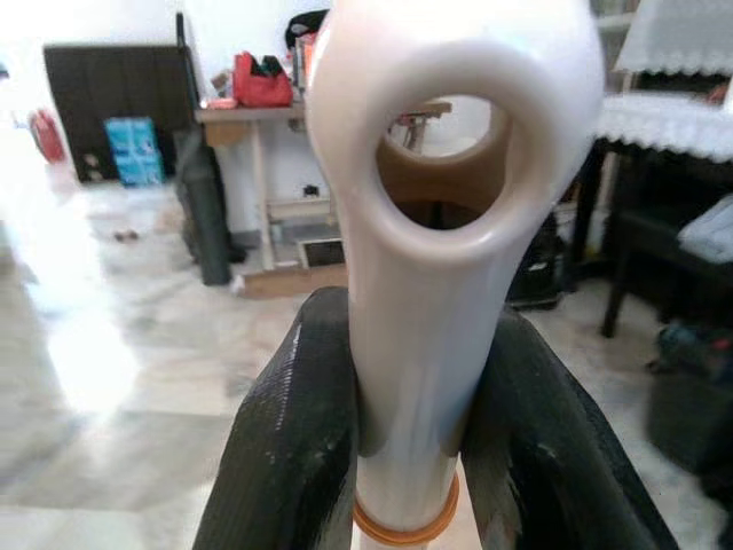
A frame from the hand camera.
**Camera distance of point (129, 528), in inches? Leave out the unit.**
36.4

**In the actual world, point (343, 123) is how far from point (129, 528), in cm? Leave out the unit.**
112.2

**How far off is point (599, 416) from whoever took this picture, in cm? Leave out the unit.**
6.6

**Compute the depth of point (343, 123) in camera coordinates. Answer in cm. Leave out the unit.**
6.0

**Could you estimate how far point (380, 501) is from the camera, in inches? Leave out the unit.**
3.5

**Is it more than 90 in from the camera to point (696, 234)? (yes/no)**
no

